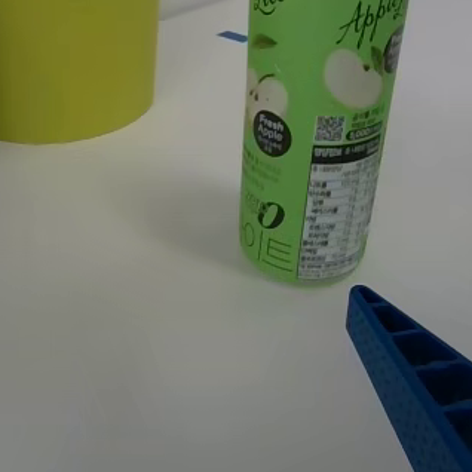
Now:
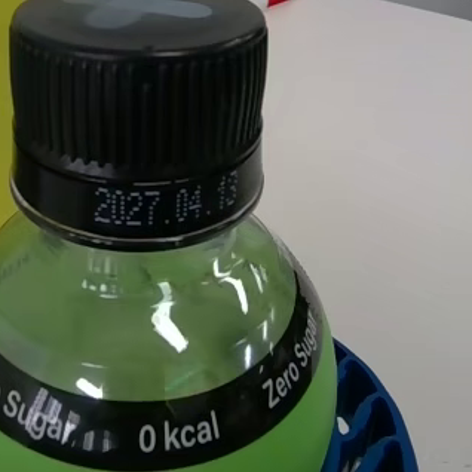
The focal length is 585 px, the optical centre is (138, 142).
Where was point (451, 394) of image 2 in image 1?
[417, 153]
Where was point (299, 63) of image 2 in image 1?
hidden
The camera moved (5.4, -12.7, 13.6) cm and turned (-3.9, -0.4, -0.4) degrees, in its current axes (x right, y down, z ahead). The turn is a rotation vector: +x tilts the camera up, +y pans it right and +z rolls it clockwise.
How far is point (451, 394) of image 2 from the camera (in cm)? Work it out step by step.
In image 1: (417, 153)
Lens distortion: small
Without the rotation = (417, 153) rotated by (3.9, 0.4, 0.4) degrees = (422, 115)
Shift in y = 115 - 394 = -279 px
Pixels from centre = 115 - 142 = -27 px
Depth = (focal length · move down - pixels from centre · move ahead) / shift = (585 · (-12.7) - (-27) · 13.6) / (-279) = (-7429.5 - (-367.2)) / (-279) = -7062.3 / (-279) = 25.3 cm
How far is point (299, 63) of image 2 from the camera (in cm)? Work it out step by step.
In image 1: hidden, so can't triangulate
Depth ≈ 53.8 cm
